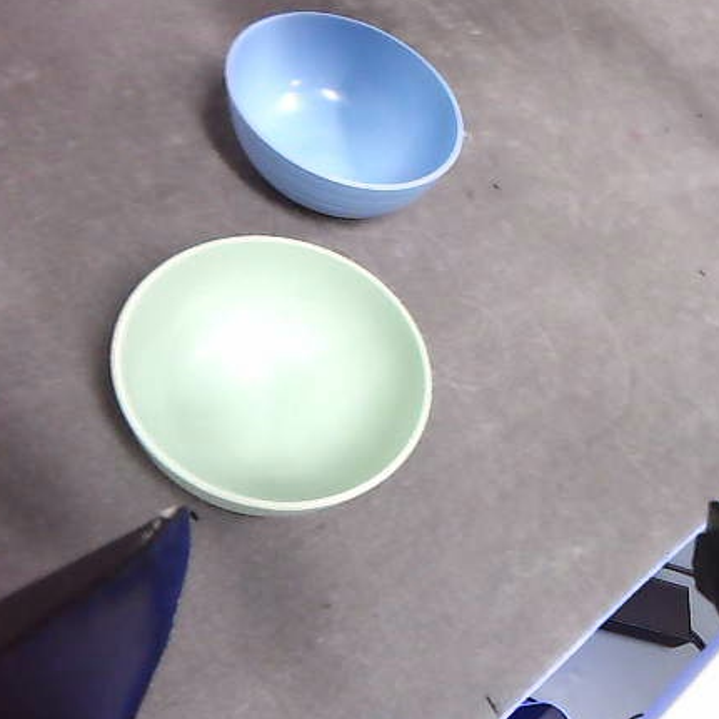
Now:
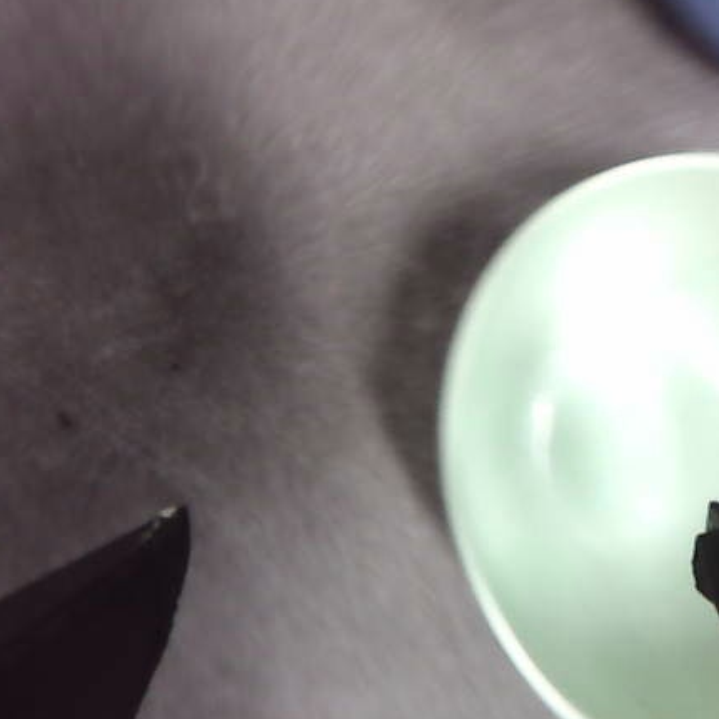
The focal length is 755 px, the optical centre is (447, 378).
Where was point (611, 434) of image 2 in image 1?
[242, 393]
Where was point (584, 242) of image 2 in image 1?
[197, 281]
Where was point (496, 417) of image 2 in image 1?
[159, 377]
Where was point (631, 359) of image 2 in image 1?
[250, 353]
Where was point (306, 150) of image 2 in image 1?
[40, 266]
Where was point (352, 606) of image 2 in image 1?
[83, 504]
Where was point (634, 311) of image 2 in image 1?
[246, 326]
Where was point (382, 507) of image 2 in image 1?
[101, 449]
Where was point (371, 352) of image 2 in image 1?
[88, 367]
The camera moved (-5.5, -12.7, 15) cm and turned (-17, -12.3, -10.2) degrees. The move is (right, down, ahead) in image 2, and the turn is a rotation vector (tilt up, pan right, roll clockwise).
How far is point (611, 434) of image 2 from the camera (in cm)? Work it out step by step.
Match in image 1: (242, 393)
Lens distortion: small
Corrected for the turn = (242, 393) rotated by (17, 12.3, 10.2) degrees = (425, 144)
Shift in y = 144 - 434 = -290 px
Pixels from centre = 144 - 378 = -234 px
Depth = (focal length * move down - pixels from centre * move ahead) / shift = (755 * (-12.7) - (-234) * 15) / (-290) = (-9588.5 - (-3510)) / (-290) = -6078.5 / (-290) = 21.0 cm
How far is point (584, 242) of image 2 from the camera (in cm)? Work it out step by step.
Match in image 1: (197, 281)
Lens distortion: small
Corrected for the turn = (197, 281) rotated by (17, 12.3, 10.2) degrees = (395, 16)
Shift in y = 16 - 242 = -226 px
Pixels from centre = 16 - 378 = -362 px
Depth = (focal length * move down - pixels from centre * move ahead) / shift = (755 * (-12.7) - (-362) * 15) / (-226) = (-9588.5 - (-5430)) / (-226) = -4158.5 / (-226) = 18.4 cm
